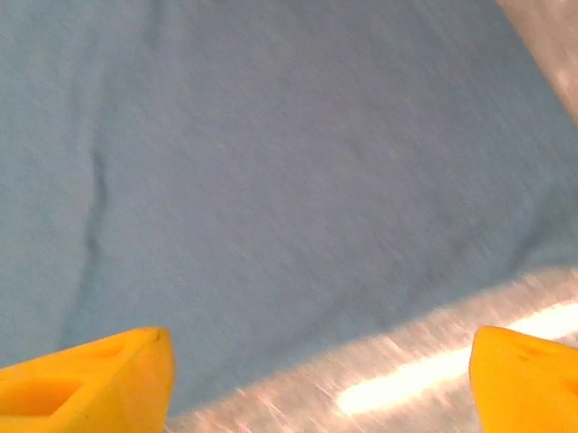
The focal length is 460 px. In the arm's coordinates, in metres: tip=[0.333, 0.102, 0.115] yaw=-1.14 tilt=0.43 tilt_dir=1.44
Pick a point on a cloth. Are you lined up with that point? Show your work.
Cloth: pixel (259, 128)
Going straight down, the gripper lands at: (409, 210)
Gap right in the image ≈ -0.065 m
Gap up in the image ≈ 0.031 m
Image right, in the arm's axes = (cos(yaw), sin(yaw)) = (cos(-1.14), sin(-1.14)) = (0.418, -0.909)
Image up, in the arm's axes = (-sin(yaw), cos(yaw)) = (0.909, 0.418)
Move = gap right × image right + gap up × image up = -0.065 × (0.418, -0.909) + 0.031 × (0.909, 0.418) = (0.001, 0.072) m
New position = tip + move = (0.333, 0.102) + (0.001, 0.072) = (0.334, 0.174) m
Distance to move = √(0.001² + 0.072²) = 0.072 m
Lined up (within 0.02 m)? 0.072 ≥ 0.02, so no
